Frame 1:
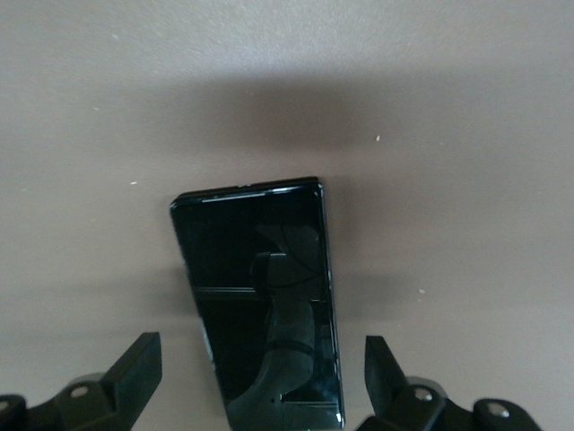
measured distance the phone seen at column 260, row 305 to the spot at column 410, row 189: 9.4cm
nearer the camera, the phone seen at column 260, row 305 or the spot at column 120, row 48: the spot at column 120, row 48
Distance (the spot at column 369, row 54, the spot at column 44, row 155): 14.9cm
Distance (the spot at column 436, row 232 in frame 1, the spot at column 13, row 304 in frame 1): 22.8cm
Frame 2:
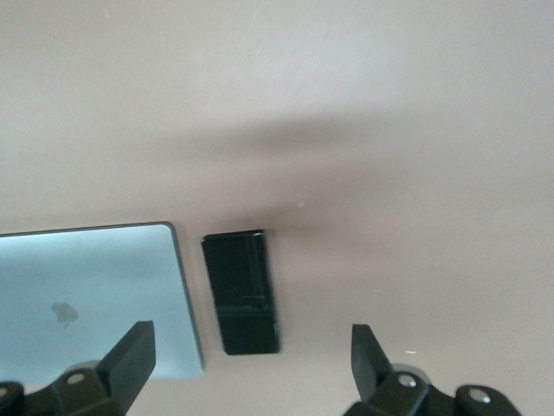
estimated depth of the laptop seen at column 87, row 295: 40.0cm
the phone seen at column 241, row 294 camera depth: 38.9cm
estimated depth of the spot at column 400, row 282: 38.3cm
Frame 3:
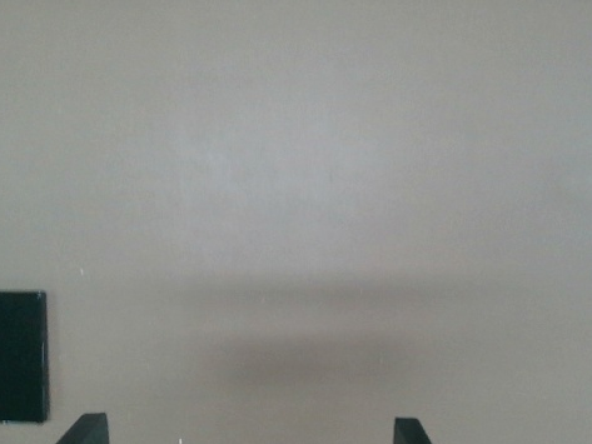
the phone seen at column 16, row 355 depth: 54.4cm
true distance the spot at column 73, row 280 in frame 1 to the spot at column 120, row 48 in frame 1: 12.0cm
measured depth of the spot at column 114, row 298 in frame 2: 39.9cm
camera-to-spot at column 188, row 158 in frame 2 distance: 35.2cm
